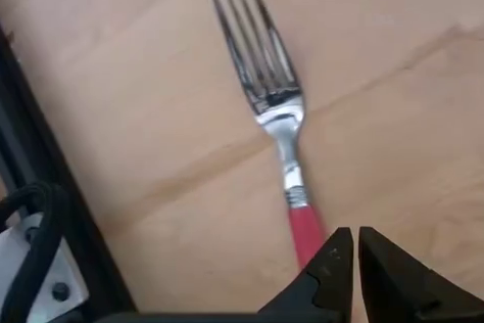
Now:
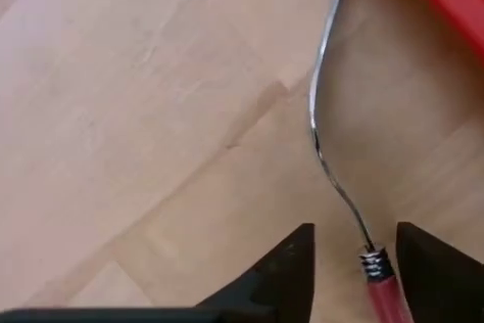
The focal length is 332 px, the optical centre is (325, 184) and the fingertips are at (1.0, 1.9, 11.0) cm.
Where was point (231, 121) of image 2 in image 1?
[412, 48]
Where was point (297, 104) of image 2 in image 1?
[470, 45]
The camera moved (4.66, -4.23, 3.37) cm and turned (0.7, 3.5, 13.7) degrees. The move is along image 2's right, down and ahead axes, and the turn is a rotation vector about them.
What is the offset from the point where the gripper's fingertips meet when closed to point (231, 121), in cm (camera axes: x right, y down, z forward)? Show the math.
Match in image 1: (412, 48)
Lens distortion: small
With the camera's turn undone = (412, 48) rotated by (-0.7, -3.5, -13.7) degrees = (357, 40)
Shift in x = 357 − 231 = 126 px
Pixels from centre = 357 − 325 = 32 px
Depth = (focal length × move right − pixels from centre × move ahead) ÷ shift = (332 × 4.66 − 32 × 3.37) ÷ 126 = (1547.12 − 107.84) ÷ 126 = 1439.28 ÷ 126 = 11.4 cm
Right of the camera = (x − centre x) × depth ÷ focal length = (231 − 325) × 11.4 ÷ 332 = -3.2 cm
Down from the camera = (y − centre y) × depth ÷ focal length = (121 − 184) × 11.4 ÷ 332 = -2.2 cm
From the fingertips = (right, down, depth) − fingertips = (-3.2, -2.2, 11.4) − (1.0, 1.9, 11.0) = (-4.2, -4.1, 0.4) cm
If I closed now, would that point be between the fingertips? no
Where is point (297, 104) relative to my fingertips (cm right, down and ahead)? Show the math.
Match in image 1: (470, 45)
Lens distortion: small
With the camera's turn undone = (470, 45) rotated by (-0.7, -3.5, -13.7) degrees = (411, 25)
Shift in x = 411 − 297 = 114 px
Pixels from centre = 411 − 325 = 86 px
Depth = (focal length × move right − pixels from centre × move ahead) ÷ shift = (332 × 4.66 − 86 × 3.37) ÷ 114 = (1547.12 − 289.82) ÷ 114 = 1257.3 ÷ 114 = 11.0 cm
Right of the camera = (x − centre x) × depth ÷ focal length = (297 − 325) × 11.0 ÷ 332 = -0.9 cm
Down from the camera = (y − centre y) × depth ÷ focal length = (104 − 184) × 11.0 ÷ 332 = -2.7 cm
From the fingertips = (right, down, depth) − fingertips = (-0.9, -2.7, 11.0) − (1.0, 1.9, 11.0) = (-1.9, -4.6, 0.0) cm
If I closed now, would that point be between the fingertips? no
